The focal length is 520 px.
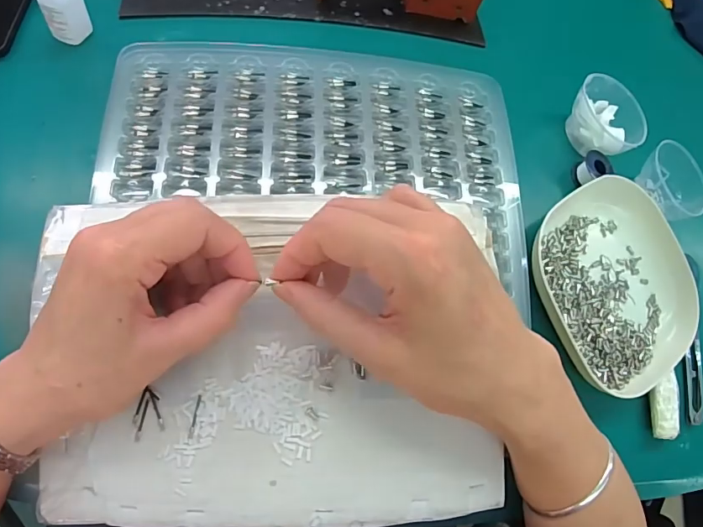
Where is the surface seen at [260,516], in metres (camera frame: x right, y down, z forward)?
(-0.042, 0.127, 0.235)

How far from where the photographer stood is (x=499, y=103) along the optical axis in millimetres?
355

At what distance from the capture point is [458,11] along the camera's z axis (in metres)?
0.41

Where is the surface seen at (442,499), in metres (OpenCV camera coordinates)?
(0.054, 0.124, 0.256)

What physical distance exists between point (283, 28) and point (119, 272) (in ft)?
0.87

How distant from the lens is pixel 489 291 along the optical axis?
0.721 feet

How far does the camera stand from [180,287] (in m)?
0.25

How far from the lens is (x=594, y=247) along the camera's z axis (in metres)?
0.37

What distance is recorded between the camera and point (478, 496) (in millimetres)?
261

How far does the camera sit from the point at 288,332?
26.6cm

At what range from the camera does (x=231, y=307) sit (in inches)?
9.16

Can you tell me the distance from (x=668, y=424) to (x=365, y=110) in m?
0.32

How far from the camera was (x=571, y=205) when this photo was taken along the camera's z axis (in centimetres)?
36.6

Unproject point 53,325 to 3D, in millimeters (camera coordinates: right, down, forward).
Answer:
(-126, 25, 193)
